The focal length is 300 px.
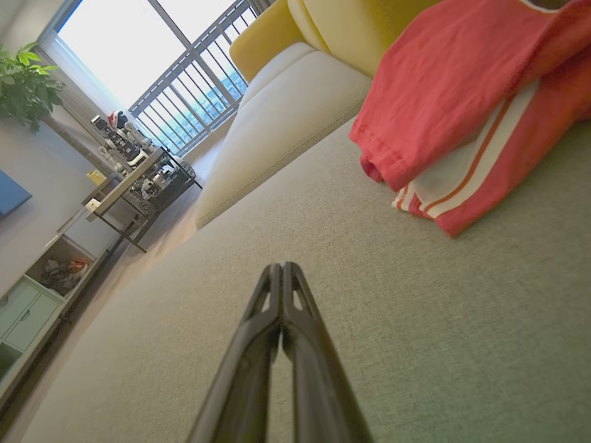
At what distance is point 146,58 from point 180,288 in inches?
164.70

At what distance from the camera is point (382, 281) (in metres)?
0.206

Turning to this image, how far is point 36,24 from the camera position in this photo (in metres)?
3.153

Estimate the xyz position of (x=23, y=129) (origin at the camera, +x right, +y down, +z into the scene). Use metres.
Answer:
(-2.731, -0.934, 2.880)

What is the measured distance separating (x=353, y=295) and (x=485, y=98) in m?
0.147

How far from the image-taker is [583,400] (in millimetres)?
119

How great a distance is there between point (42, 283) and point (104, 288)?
0.482 meters

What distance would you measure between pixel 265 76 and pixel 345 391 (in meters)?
2.267

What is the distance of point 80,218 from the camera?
2521 millimetres

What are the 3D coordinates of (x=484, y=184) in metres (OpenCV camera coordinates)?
(0.117, -0.023, 0.196)

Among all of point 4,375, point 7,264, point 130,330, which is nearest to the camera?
point 130,330

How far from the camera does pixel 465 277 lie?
6.95 inches

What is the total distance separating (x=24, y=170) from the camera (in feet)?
8.710

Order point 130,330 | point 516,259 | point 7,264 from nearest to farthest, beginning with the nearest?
1. point 516,259
2. point 130,330
3. point 7,264

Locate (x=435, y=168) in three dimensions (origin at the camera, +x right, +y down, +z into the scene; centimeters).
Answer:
(9.6, -3.6, 21.8)

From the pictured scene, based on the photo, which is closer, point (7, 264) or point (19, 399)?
point (19, 399)

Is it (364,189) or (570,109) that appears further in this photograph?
(364,189)

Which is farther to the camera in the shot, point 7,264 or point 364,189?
point 7,264

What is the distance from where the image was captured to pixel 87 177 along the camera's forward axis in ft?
10.623

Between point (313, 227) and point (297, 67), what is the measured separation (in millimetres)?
1263

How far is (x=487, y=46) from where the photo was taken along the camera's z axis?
0.201 meters

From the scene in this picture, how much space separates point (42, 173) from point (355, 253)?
11.889 feet

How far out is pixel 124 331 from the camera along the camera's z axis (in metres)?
0.408
